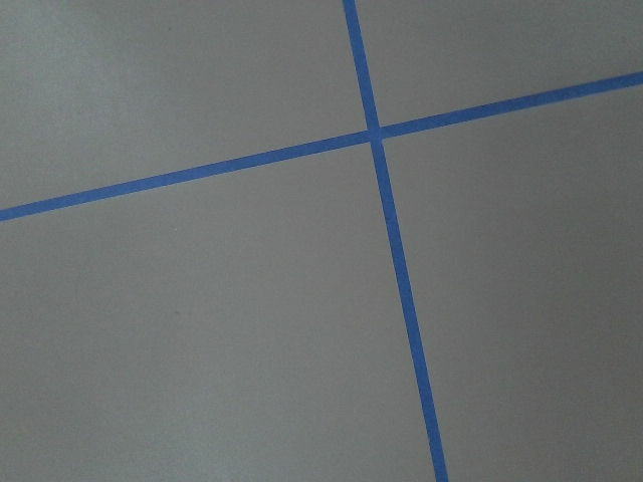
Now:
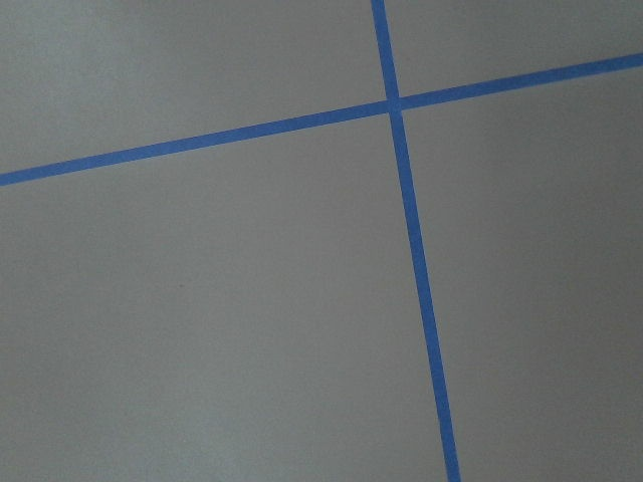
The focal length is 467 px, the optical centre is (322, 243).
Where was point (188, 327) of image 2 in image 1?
[183, 353]
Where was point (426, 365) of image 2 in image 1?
[414, 383]
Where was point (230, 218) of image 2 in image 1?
[221, 246]
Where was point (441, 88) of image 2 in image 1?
[419, 117]
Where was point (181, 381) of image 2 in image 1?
[177, 405]
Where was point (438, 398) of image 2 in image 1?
[427, 416]
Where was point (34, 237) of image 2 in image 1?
[34, 269]
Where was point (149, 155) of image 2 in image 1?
[142, 188]
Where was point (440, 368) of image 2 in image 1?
[428, 386]
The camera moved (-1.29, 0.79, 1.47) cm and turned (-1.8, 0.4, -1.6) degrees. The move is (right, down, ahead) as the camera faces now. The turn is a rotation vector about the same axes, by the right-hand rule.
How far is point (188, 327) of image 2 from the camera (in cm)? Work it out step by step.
In image 1: (183, 353)
Lens distortion: small
Corrected for the turn = (183, 353) rotated by (1.8, -0.4, 1.6) degrees = (178, 334)
Disparity in x = 178 - 188 = -10 px
Pixels from centre = 178 - 322 = -144 px
Depth = (focal length · move right - pixels from centre · move ahead) / disparity = (467 · (-1.29) - (-144) · 1.47) / (-10) = (-602.43 - (-211.68)) / (-10) = -390.75 / (-10) = 39.1 cm
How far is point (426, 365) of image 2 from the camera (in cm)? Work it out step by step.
In image 1: (414, 383)
Lens distortion: small
Corrected for the turn = (414, 383) rotated by (1.8, -0.4, 1.6) degrees = (406, 369)
Disparity in x = 406 - 426 = -20 px
Pixels from centre = 406 - 322 = 84 px
Depth = (focal length · move right - pixels from centre · move ahead) / disparity = (467 · (-1.29) - 84 · 1.47) / (-20) = (-602.43 - 123.48) / (-20) = -725.91 / (-20) = 36.3 cm
